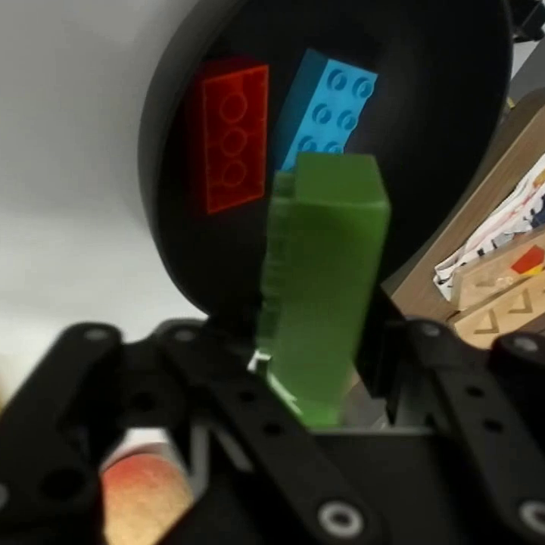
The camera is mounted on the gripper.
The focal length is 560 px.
Operator: I'm curious how wide the red block @ (235, 140) is.
Robot: 35 mm
Operator: The bowl @ (429, 122) to the red block @ (235, 140), how far?
Robot: 95 mm
Operator: Length of the red block @ (235, 140) (longest side)?
Robot: 64 mm
